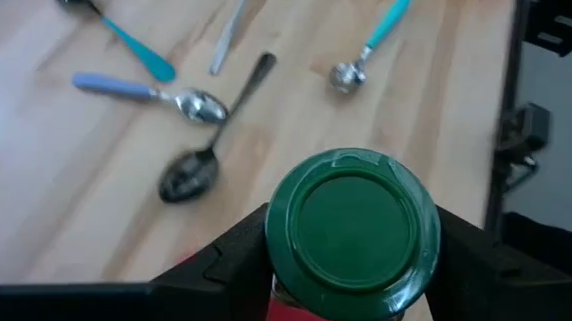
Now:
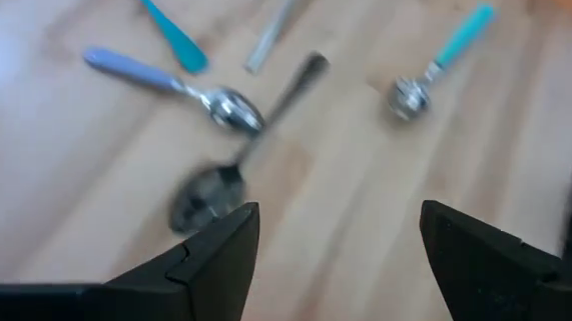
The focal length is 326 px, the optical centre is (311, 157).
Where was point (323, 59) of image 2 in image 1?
[272, 56]
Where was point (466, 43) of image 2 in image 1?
[390, 25]
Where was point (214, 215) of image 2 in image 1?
[197, 183]
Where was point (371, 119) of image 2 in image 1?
[318, 98]
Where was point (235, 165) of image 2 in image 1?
[210, 148]
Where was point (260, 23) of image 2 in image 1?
[216, 35]
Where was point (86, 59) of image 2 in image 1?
[75, 83]
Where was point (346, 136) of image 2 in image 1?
[298, 114]
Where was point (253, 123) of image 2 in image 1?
[220, 114]
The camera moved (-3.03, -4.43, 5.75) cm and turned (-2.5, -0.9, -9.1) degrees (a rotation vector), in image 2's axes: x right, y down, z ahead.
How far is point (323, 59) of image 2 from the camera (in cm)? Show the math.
In image 1: (272, 56)
Lens distortion: small
With the camera's turn undone = (272, 56) rotated by (2.5, 0.9, 9.1) degrees = (294, 36)
Shift in x = 294 - 323 = -29 px
Pixels from centre = 294 - 311 = -17 px
Depth = (focal length * move right - pixels from centre * move ahead) / shift = (326 * (-3.03) - (-17) * 5.75) / (-29) = (-987.78 - (-97.75)) / (-29) = -890.03 / (-29) = 30.7 cm
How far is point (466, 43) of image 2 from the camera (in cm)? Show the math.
In image 1: (390, 25)
Lens distortion: small
With the camera's turn undone = (390, 25) rotated by (2.5, 0.9, 9.1) degrees = (418, 23)
Shift in x = 418 - 466 = -48 px
Pixels from centre = 418 - 311 = 107 px
Depth = (focal length * move right - pixels from centre * move ahead) / shift = (326 * (-3.03) - 107 * 5.75) / (-48) = (-987.78 - 615.25) / (-48) = -1603.03 / (-48) = 33.4 cm
